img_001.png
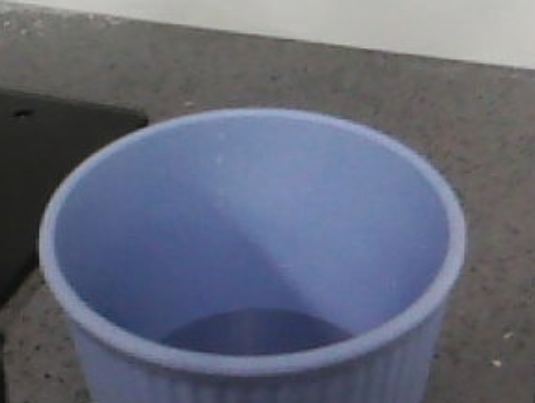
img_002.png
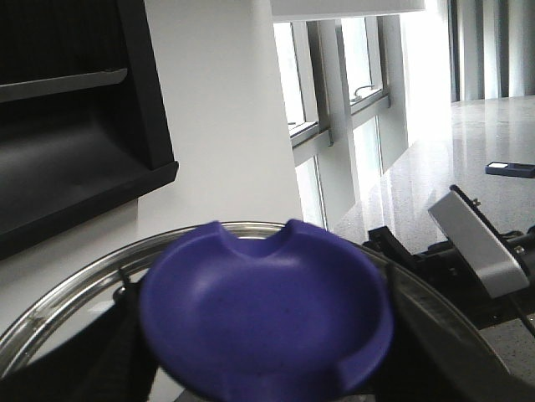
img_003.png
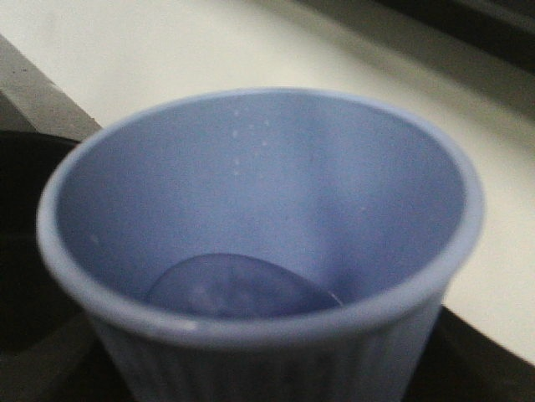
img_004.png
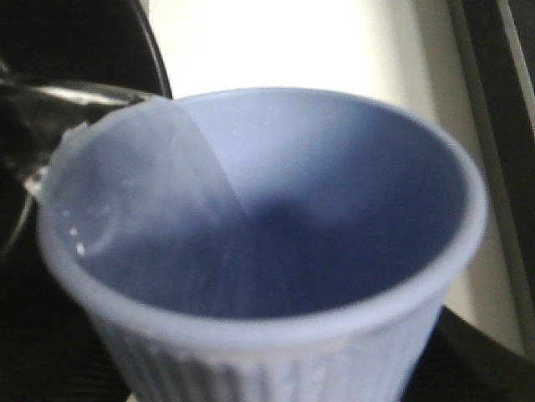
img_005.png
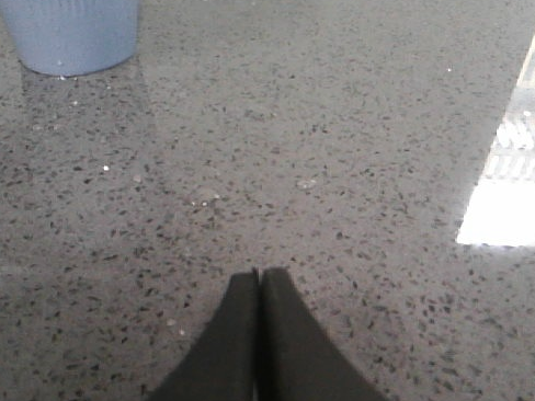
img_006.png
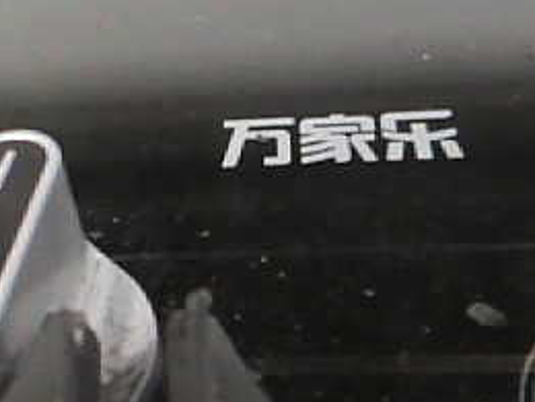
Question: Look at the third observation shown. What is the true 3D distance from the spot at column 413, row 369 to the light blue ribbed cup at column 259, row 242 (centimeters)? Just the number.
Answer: 7.7

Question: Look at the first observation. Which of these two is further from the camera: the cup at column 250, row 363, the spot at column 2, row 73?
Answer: spot at column 2, row 73

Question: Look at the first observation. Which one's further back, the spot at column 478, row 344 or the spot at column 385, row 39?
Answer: spot at column 385, row 39

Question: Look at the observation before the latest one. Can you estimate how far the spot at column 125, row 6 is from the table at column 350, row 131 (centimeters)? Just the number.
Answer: 11.9

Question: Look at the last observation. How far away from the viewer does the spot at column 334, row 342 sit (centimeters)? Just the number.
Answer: 16.8

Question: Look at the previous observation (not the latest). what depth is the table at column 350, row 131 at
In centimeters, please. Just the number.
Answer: 24.2

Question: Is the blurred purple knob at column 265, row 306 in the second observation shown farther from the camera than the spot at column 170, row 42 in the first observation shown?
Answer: no

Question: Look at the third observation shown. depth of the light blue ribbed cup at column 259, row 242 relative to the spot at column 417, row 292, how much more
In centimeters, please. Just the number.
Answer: 5.8

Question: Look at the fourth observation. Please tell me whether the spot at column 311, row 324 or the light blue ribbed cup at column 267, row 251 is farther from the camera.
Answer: light blue ribbed cup at column 267, row 251

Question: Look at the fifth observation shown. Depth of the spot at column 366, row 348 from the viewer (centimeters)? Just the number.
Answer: 16.2

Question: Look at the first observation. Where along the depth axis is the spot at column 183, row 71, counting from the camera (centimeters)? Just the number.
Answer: 44.5

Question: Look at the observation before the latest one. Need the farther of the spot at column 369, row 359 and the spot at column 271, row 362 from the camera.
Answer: spot at column 369, row 359

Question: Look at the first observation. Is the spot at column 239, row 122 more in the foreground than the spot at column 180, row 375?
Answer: no

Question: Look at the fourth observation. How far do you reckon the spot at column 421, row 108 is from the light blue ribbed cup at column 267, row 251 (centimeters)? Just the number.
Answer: 25.4

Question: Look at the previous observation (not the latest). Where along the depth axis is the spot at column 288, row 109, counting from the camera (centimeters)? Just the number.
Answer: 25.1

